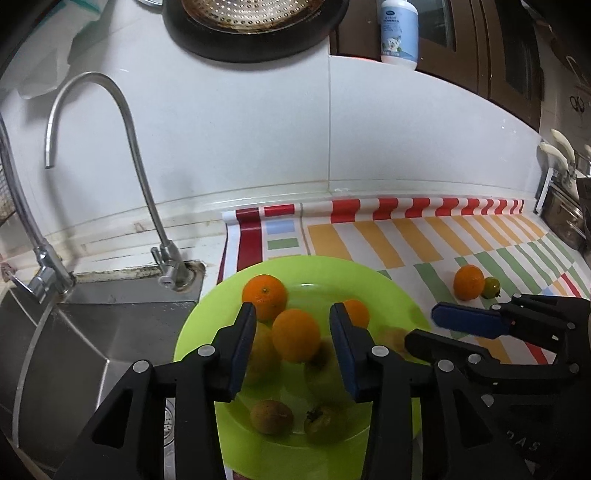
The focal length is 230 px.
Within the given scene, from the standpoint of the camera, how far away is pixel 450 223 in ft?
1.10

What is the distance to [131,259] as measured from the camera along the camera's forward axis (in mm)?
299

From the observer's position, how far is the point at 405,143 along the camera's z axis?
0.959ft

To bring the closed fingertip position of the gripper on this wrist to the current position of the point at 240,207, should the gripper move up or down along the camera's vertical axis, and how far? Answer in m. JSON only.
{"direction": "up", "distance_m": 0.096}

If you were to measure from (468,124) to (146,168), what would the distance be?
1.768ft

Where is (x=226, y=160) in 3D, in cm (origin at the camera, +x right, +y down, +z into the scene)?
(-9.0, -12.3, 28.3)

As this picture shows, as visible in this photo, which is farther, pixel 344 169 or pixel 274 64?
pixel 344 169

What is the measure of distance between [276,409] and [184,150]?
31.0cm

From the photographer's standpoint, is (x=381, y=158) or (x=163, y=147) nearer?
(x=163, y=147)

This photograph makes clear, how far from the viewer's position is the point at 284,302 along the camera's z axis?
0.20 metres

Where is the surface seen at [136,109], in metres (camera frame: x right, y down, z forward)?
(-0.213, -0.193, 0.208)

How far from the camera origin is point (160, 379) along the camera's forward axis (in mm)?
62

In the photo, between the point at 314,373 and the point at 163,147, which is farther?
the point at 163,147

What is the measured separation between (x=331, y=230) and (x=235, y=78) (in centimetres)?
24.9

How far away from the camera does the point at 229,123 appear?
252 millimetres

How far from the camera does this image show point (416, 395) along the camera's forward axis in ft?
0.20

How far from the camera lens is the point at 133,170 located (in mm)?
261

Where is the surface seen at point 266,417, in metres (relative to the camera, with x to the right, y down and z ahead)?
(-0.017, 0.106, 0.116)

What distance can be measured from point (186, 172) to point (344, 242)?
243mm

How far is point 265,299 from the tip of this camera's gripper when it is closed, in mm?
62

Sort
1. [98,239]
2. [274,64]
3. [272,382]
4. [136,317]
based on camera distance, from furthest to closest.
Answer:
[98,239]
[136,317]
[274,64]
[272,382]

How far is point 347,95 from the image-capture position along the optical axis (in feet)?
0.80

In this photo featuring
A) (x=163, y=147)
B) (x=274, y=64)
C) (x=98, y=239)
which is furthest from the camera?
(x=98, y=239)

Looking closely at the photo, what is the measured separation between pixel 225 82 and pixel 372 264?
0.29m

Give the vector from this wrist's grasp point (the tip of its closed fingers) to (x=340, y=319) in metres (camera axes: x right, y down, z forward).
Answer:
(0.023, -0.002, -0.028)

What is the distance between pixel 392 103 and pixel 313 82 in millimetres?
118

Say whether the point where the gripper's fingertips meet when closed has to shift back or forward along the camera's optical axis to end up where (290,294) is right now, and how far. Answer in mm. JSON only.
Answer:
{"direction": "forward", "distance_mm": 97}
